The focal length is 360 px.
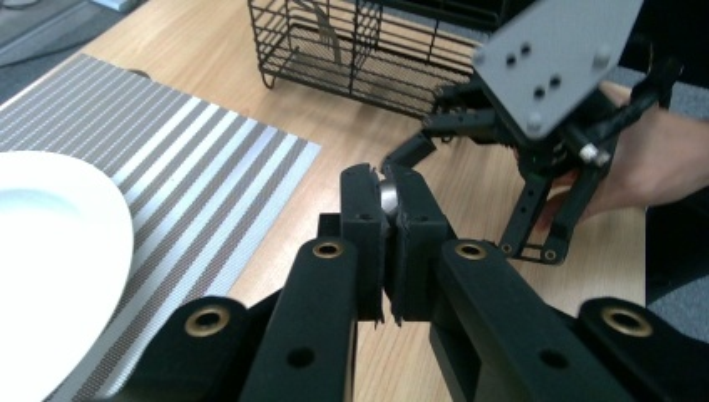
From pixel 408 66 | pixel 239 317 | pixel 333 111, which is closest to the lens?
pixel 239 317

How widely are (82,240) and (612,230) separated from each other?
0.433 m

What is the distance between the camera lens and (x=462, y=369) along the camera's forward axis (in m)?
0.074

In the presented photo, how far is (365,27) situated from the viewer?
40.9 centimetres

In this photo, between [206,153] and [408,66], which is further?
[408,66]

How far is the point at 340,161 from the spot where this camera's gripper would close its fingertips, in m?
0.231

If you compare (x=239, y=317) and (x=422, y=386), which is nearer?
(x=239, y=317)

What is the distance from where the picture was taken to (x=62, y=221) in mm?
277

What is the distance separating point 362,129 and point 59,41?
156.7 centimetres

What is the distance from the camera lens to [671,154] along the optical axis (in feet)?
0.718

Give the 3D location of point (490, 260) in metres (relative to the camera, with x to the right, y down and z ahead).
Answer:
(0.028, 0.012, 0.074)

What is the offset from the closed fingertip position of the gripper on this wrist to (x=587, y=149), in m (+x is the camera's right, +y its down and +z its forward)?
(0.110, -0.034, 0.071)

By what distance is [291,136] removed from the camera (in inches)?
13.78

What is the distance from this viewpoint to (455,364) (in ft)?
0.247

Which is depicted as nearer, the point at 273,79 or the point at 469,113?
the point at 469,113

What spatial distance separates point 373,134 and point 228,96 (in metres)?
0.157

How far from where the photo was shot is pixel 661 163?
0.717ft

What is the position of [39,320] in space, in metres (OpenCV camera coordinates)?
(-0.214, 0.081, 0.245)

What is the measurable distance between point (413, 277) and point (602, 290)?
0.902ft

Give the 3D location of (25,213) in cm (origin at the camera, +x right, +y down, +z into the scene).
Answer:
(-25.5, 0.9, 27.9)

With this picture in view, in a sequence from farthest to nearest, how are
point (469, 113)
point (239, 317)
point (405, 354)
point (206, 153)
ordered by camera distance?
point (206, 153), point (405, 354), point (469, 113), point (239, 317)

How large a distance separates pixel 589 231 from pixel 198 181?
0.344m

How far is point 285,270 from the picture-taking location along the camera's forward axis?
280 millimetres

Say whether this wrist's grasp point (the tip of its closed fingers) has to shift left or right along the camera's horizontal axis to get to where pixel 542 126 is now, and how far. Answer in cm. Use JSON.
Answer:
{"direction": "right", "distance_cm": 8.1}

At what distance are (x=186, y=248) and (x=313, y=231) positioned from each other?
0.100 meters

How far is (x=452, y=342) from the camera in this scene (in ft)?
0.261

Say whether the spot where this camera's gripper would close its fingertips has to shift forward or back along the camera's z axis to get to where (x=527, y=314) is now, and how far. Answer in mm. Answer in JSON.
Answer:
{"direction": "back", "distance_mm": 54}
